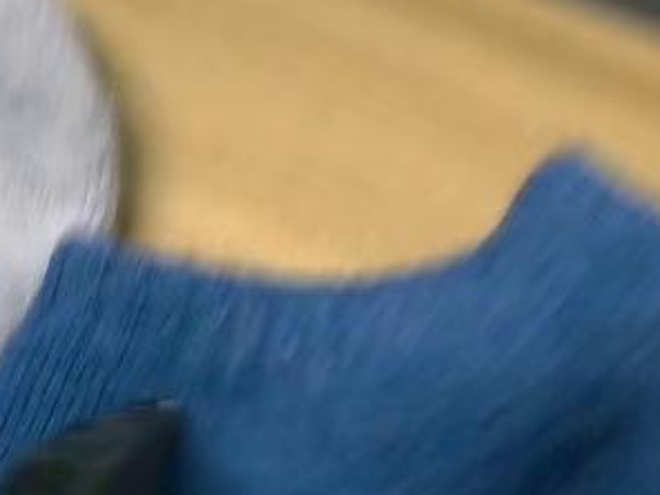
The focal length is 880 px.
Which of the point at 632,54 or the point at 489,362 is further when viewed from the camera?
the point at 632,54

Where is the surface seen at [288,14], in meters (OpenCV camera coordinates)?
(-0.006, -0.037, 0.142)

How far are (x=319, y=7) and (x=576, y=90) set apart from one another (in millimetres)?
43

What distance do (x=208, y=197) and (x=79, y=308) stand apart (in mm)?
25

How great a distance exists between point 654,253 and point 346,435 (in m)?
0.045

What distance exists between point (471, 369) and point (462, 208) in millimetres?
29

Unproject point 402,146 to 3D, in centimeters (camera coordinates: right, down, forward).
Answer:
(1.1, -1.5, 12.8)

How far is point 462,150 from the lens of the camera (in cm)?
12.7

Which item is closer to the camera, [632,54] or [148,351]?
[148,351]

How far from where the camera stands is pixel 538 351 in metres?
0.101

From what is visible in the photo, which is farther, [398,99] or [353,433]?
[398,99]

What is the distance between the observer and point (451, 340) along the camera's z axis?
105 millimetres

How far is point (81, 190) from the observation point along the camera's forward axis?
0.403 feet

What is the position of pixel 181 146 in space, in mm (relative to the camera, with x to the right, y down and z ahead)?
(-21, -15, 129)

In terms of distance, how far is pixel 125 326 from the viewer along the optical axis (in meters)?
0.111

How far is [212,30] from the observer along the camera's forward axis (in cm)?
14.1

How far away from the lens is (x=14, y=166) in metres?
0.125

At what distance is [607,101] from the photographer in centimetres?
13.2

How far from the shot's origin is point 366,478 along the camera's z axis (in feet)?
0.324

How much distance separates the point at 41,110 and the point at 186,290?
0.037 meters

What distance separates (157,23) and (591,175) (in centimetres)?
7.2
